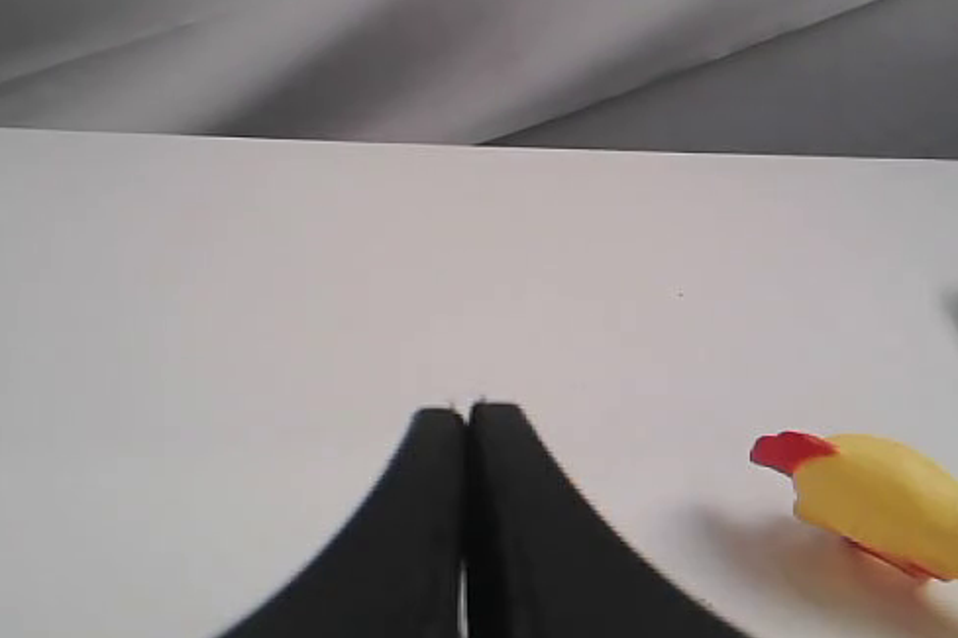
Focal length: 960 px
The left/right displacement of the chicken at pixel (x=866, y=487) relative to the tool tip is 12.9 cm right.
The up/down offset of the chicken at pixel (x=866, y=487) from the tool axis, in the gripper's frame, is 10.7 cm down.
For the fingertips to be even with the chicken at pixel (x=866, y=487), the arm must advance 16.6 cm.
